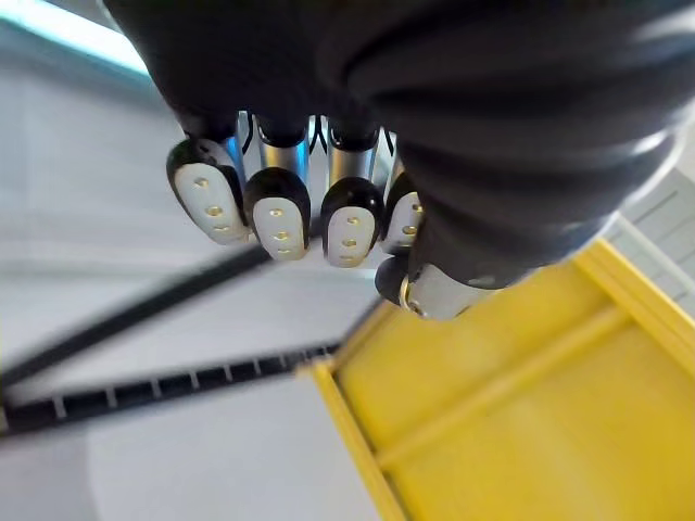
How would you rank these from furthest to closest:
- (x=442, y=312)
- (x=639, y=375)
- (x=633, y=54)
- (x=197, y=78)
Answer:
(x=639, y=375), (x=442, y=312), (x=197, y=78), (x=633, y=54)

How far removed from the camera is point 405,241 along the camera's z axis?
112mm

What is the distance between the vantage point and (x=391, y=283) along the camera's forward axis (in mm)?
130

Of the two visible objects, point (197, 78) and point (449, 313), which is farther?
point (449, 313)

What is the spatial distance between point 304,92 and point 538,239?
2.28 inches

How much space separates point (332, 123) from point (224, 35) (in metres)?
0.04

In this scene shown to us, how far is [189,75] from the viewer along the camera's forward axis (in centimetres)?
7.1

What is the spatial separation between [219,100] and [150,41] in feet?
0.06

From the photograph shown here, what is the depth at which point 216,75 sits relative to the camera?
0.07 meters

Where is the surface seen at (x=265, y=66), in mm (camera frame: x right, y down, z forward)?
(-19, -43, 68)

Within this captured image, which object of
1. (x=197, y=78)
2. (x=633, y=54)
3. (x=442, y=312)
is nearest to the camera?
(x=633, y=54)

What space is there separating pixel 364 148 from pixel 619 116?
0.07 meters

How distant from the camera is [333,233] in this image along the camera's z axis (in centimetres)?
11.3

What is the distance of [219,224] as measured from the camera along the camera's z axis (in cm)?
12.2

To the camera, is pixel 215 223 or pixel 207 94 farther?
pixel 215 223

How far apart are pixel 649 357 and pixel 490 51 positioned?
21.8 centimetres

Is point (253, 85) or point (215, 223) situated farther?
point (215, 223)

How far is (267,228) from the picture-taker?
0.12m

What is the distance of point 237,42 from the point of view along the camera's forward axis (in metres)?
0.06

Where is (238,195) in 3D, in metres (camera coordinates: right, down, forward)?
(-0.040, -0.026, 0.113)

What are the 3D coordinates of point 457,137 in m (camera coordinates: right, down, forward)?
(0.017, -0.022, 0.055)

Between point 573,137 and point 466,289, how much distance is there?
4.5cm

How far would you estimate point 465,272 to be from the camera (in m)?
0.08
